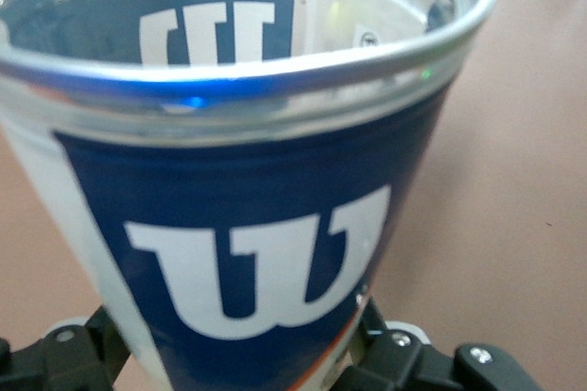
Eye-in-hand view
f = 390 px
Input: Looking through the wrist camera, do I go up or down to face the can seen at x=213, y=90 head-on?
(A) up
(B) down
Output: A
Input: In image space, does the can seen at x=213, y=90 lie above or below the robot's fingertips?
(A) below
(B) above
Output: B
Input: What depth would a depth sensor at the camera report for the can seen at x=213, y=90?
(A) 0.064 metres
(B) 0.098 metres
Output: A
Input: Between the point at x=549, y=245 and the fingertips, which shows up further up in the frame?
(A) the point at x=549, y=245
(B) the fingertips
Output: A
